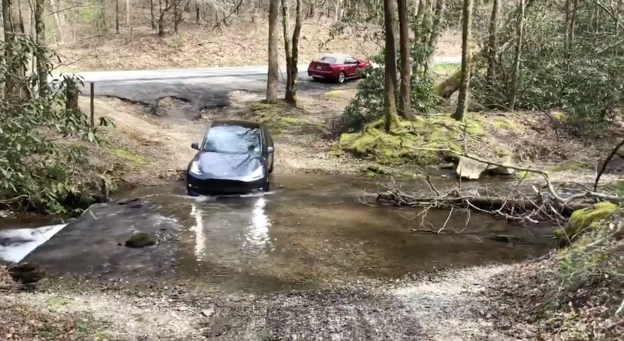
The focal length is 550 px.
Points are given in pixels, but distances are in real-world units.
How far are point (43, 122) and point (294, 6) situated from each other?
33458mm

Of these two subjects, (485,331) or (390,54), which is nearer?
(485,331)

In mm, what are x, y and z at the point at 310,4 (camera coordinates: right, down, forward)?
(-85, -10123, 33625)

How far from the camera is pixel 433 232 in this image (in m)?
10.7

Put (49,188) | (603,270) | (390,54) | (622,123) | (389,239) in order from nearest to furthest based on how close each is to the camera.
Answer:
(603,270)
(49,188)
(389,239)
(390,54)
(622,123)

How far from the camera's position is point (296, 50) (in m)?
23.1

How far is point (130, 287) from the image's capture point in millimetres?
7891

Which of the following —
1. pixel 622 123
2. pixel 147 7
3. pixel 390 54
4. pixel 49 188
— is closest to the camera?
pixel 49 188

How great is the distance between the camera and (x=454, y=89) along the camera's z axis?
23484 millimetres

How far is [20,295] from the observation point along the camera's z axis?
23.8ft

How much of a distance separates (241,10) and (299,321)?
39478 millimetres

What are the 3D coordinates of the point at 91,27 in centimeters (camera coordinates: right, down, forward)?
(-1609, -1045, 4028)

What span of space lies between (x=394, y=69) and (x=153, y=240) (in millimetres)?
10772

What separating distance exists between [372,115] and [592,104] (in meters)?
7.53

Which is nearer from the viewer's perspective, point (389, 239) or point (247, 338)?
point (247, 338)

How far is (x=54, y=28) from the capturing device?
38.9 m

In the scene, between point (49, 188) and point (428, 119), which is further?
point (428, 119)

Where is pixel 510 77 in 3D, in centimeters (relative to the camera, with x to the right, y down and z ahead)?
(785, -370, 2188)

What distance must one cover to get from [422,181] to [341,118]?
284 inches

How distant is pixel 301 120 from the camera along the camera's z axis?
2233 cm

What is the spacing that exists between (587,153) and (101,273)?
16.3 m

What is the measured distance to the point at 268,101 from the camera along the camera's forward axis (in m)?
23.5

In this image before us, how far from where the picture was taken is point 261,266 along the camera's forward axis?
8781mm
